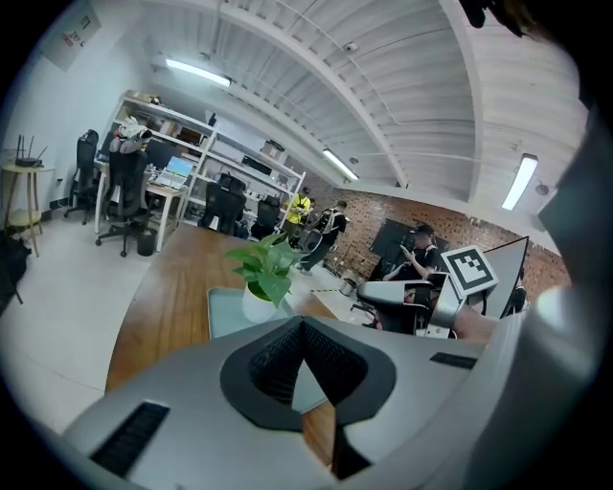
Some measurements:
- Which of these two is further from the camera: pixel (257, 151), the tray near (221, 311)?
- pixel (257, 151)
- How far away from the viewer does pixel (285, 221) sit? (in metres) Round it.
- 3.5 metres
- If I'm looking through this camera, how far away is pixel (331, 122)? (in metres) Round it.
- 2.3 metres
- Work out how far pixel (286, 206) is from the camera's viewpoint. (in metres) Round it.
- 3.3 metres
